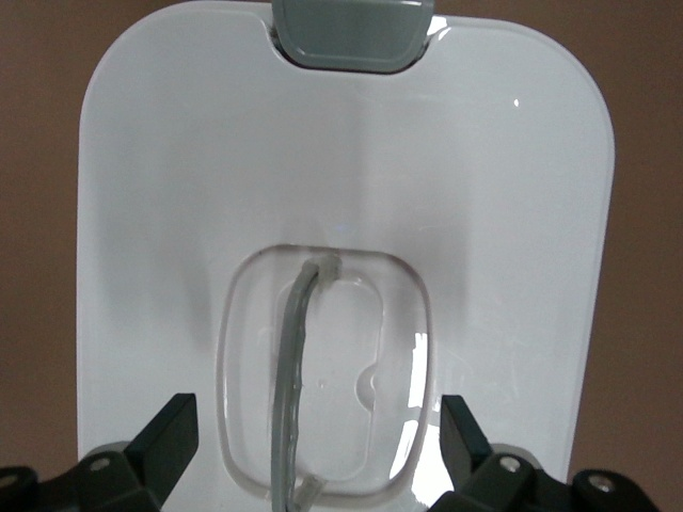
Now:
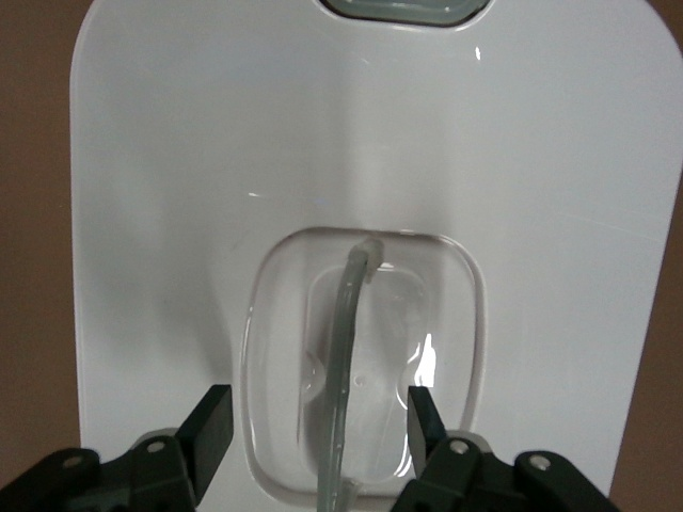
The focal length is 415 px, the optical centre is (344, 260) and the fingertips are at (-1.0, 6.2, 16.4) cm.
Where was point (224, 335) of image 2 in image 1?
[203, 340]
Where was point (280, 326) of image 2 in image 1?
[251, 333]
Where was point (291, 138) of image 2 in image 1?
[260, 168]
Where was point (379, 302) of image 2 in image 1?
[338, 311]
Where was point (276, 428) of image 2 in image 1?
[249, 427]
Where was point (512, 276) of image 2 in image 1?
[458, 291]
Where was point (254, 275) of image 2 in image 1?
[228, 287]
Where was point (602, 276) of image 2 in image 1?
[540, 292]
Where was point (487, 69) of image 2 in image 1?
[426, 109]
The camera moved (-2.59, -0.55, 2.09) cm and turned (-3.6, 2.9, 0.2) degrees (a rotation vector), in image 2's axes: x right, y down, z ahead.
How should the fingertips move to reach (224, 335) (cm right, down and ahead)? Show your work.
In image 1: (203, 340)
Lens distortion: small
Corrected for the turn = (203, 340) rotated by (3.6, -2.9, -0.2) degrees = (181, 315)
Shift in x = 181 - 224 = -43 px
Pixels from centre = 181 - 344 = -163 px
Depth = (focal length × move right - pixels from centre × move ahead) / shift = (415 × (-2.59) - (-163) × 2.09) / (-43) = (-1074.85 - (-340.67)) / (-43) = -734.18 / (-43) = 17.1 cm
Right of the camera = (x - centre x) × depth / focal length = (224 - 344) × 17.1 / 415 = -4.9 cm
Down from the camera = (y - centre y) × depth / focal length = (335 - 260) × 17.1 / 415 = 3.1 cm
Offset = (right, down, depth) - fingertips = (-4.9, 3.1, 17.1) - (-1.0, 6.2, 16.4) = (-3.9, -3.1, 0.7) cm
Is that point where the fingertips would close? no
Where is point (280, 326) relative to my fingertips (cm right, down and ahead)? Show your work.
In image 1: (251, 333)
Lens distortion: small
Corrected for the turn = (251, 333) rotated by (3.6, -2.9, -0.2) degrees = (230, 307)
Shift in x = 230 - 280 = -50 px
Pixels from centre = 230 - 344 = -114 px
Depth = (focal length × move right - pixels from centre × move ahead) / shift = (415 × (-2.59) - (-114) × 2.09) / (-50) = (-1074.85 - (-238.26)) / (-50) = -836.59 / (-50) = 16.7 cm
Right of the camera = (x - centre x) × depth / focal length = (280 - 344) × 16.7 / 415 = -2.6 cm
Down from the camera = (y - centre y) × depth / focal length = (326 - 260) × 16.7 / 415 = 2.7 cm
Offset = (right, down, depth) - fingertips = (-2.6, 2.7, 16.7) - (-1.0, 6.2, 16.4) = (-1.6, -3.5, 0.3) cm
Is that point where the fingertips would close? no
